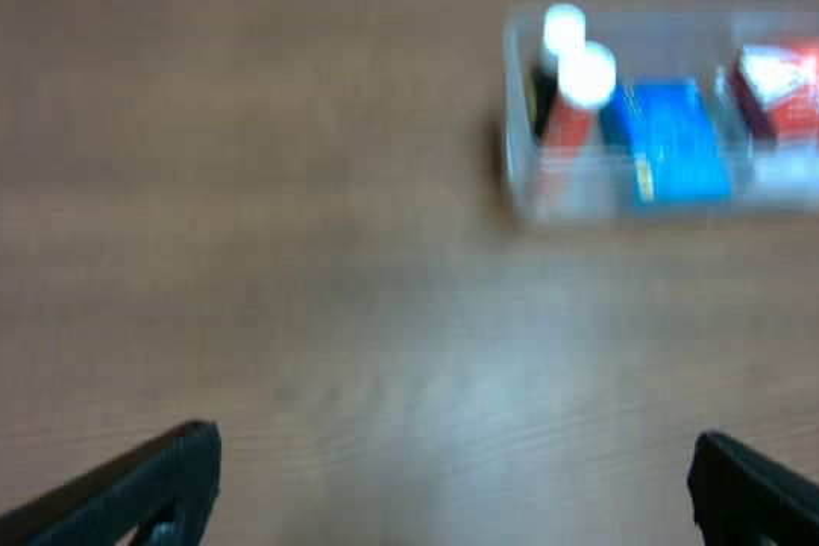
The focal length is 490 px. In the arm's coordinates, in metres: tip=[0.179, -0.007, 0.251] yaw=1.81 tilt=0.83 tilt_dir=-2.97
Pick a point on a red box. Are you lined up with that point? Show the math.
Red box: at (801, 103)
Going straight down, the gripper lands at: (425, 463)
Gap right in the image ≈ 0.284 m
Gap up in the image ≈ 0.260 m
Image right, in the arm's axes = (cos(yaw), sin(yaw)) = (cos(1.81), sin(1.81)) = (-0.237, 0.972)
Image up, in the arm's axes = (-sin(yaw), cos(yaw)) = (-0.972, -0.237)
Move = gap right * image right + gap up * image up = 0.284 * (-0.237, 0.972) + 0.260 * (-0.972, -0.237) = (-0.320, 0.214) m
Goal = tip + move = (0.179, -0.007) + (-0.320, 0.214) = (-0.141, 0.207) m
Distance to move = sqrt((-0.320)^2 + 0.214^2) = 0.385 m
Lined up (within 0.02 m)? 0.385 >= 0.02, so no
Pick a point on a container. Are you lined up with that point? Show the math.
Container: at (675, 43)
Going straight down, the gripper lands at: (425, 463)
Gap right in the image ≈ 0.192 m
Gap up in the image ≈ 0.316 m
Image right, in the arm's axes = (cos(yaw), sin(yaw)) = (cos(1.81), sin(1.81)) = (-0.237, 0.972)
Image up, in the arm's axes = (-sin(yaw), cos(yaw)) = (-0.972, -0.237)
Move = gap right * image right + gap up * image up = 0.192 * (-0.237, 0.972) + 0.316 * (-0.972, -0.237) = (-0.353, 0.112) m
Goal = tip + move = (0.179, -0.007) + (-0.353, 0.112) = (-0.174, 0.105) m
Distance to move = sqrt((-0.353)^2 + 0.112^2) = 0.370 m
Lined up (within 0.02 m)? 0.370 >= 0.02, so no
